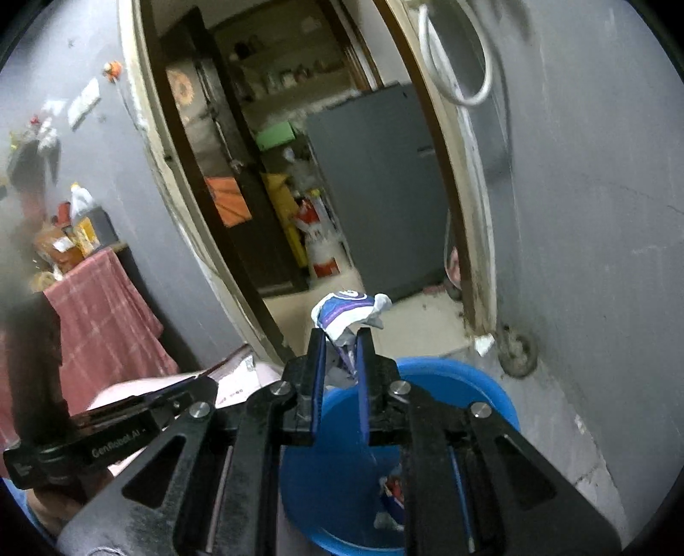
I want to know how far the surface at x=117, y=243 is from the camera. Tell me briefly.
That's 56.2 centimetres.
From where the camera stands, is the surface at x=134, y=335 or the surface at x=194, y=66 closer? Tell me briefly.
The surface at x=134, y=335 is in front.
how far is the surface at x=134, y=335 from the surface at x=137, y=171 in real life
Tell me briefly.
Best guess: 43.5 centimetres.
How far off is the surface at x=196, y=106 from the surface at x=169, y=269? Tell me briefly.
Just about 108.2 centimetres.
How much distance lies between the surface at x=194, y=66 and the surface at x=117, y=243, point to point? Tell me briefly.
Just about 119.4 centimetres.
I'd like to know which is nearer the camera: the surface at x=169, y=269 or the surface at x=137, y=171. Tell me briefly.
Should be the surface at x=137, y=171.
